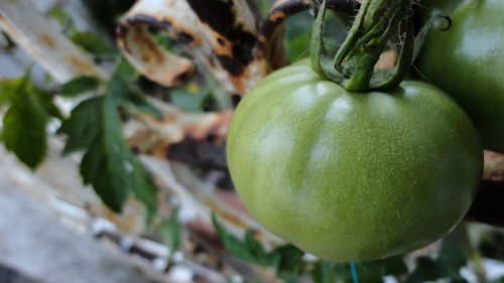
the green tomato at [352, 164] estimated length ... 0.073 metres
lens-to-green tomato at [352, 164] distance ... 0.164 metres
